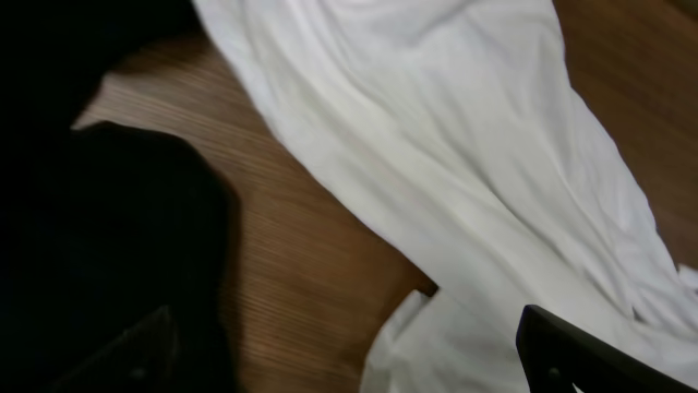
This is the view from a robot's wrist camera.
**Question:** Between the black garment at [120, 206] and the image centre, which has the smaller pixel x-coordinate, the centre or the object? Return JSON.
**Answer:** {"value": "the object"}

**Question:** Would the black garment at [120, 206] be cut away before the middle if you cropped the photo bit by bit from its left side? Return JSON.
**Answer:** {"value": "yes"}

